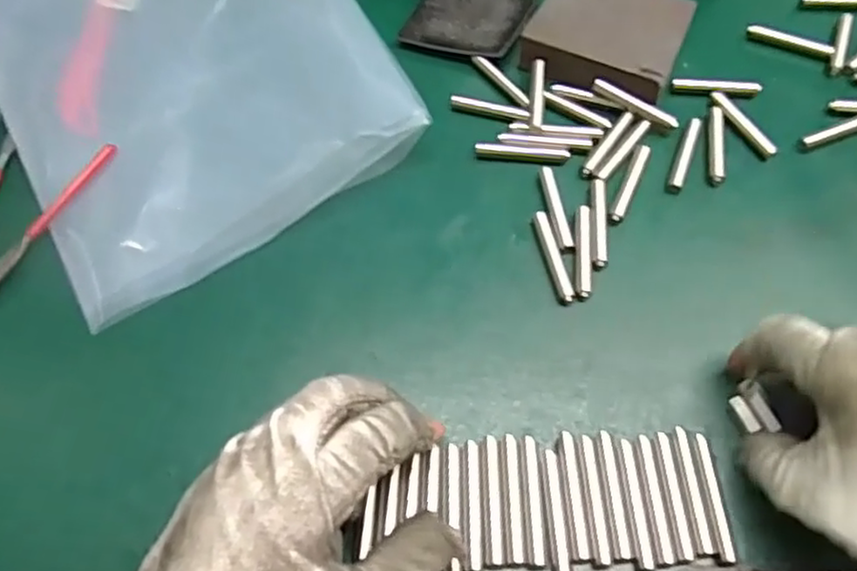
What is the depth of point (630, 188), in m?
0.343
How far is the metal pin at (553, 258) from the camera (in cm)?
32.5
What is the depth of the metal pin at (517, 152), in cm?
35.3
